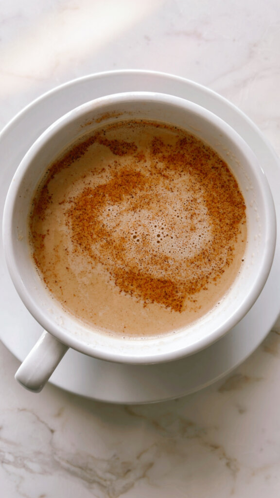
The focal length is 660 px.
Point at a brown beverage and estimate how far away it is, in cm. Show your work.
Pixel: (139, 228)
Edges: (36, 264), (240, 193)
Apparent span = sqrt((240 - 36)^2 + (264 - 193)^2) = 216 px
True span ≈ 8.6 cm
Distance from the camera = focal length * true span / apparent span = 660 * 8.6 / 216 = 26.3 cm
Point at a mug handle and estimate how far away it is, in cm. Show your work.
Pixel: (41, 362)
Edges: (24, 387), (56, 338)
Apparent span = sqrt((56 - 24)^2 + (387 - 338)^2) = 59 px
True span ≈ 2.0 cm
Distance from the camera = focal length * true span / apparent span = 660 * 2.0 / 59 = 22.4 cm
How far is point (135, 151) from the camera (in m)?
0.266
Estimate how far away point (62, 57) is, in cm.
29.3
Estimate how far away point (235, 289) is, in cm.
25.8
